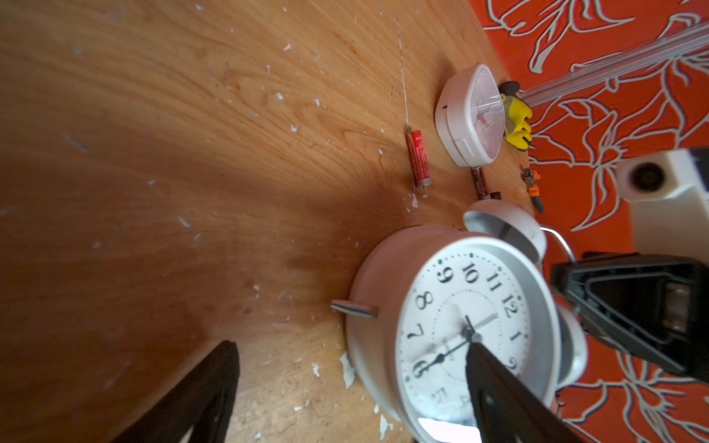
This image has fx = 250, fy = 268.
(1) What's the remaining forward stroke to the red battery at (420, 159)?
[A] 86 millimeters [B] 46 millimeters [C] 161 millimeters [D] 25 millimeters
Solution: C
(2) lateral delta fingertips to the red battery at (420, 159)
[A] 56 millimeters to the left [B] 56 millimeters to the right
Solution: B
(3) Robot self-check: advance 75 millimeters in gripper direction; still short of the white twin-bell alarm at (442, 307)?
[A] Yes [B] No
Solution: B
